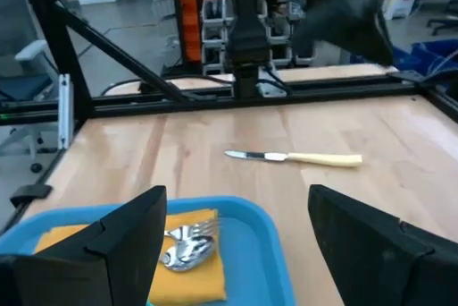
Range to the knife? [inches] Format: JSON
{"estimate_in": 17.4}
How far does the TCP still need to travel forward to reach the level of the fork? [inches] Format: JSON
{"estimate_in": 7.8}
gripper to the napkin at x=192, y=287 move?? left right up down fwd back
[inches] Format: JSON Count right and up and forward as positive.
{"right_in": -1.1, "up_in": -7.4, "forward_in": 5.3}
